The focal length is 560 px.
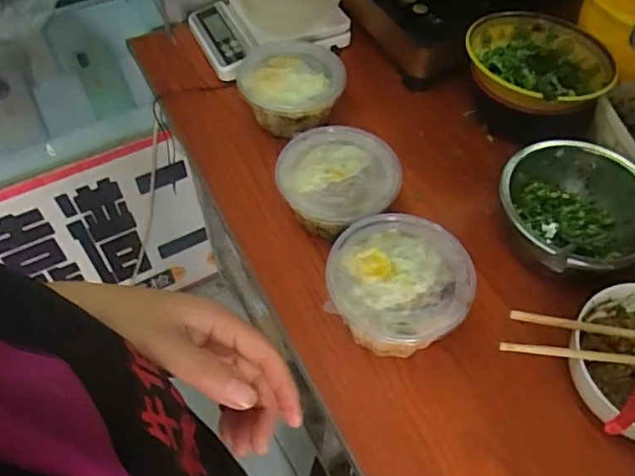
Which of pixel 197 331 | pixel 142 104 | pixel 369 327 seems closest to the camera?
pixel 197 331

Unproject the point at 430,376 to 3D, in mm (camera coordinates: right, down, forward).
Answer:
(118, 145, 587)

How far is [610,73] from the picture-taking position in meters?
0.727

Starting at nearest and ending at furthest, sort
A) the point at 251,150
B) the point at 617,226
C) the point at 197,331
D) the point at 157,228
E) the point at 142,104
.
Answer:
the point at 197,331
the point at 617,226
the point at 251,150
the point at 142,104
the point at 157,228

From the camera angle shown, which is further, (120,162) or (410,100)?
(120,162)

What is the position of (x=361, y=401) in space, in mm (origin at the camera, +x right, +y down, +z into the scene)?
(45, 169, 582)

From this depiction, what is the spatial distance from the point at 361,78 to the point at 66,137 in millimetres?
634

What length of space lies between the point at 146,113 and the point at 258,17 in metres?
0.359

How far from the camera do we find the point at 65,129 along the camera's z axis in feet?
3.737

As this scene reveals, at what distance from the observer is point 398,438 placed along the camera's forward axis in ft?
1.841

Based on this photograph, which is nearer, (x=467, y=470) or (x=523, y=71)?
(x=467, y=470)

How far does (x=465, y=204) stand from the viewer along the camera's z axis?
2.316ft

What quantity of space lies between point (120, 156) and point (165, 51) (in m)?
0.308

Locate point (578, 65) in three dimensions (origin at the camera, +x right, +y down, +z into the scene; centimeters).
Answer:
(35.8, -23.6, 76.8)

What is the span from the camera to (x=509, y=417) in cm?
56.7

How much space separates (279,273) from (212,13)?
479 millimetres

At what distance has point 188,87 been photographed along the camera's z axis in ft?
2.878

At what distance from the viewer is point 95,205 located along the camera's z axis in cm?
121.4

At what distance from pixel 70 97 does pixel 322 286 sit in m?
0.787

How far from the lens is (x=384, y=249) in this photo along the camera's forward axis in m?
0.577

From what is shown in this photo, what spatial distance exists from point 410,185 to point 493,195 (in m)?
0.104

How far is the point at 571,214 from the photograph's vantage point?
2.313 feet

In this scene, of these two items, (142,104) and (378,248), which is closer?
(378,248)
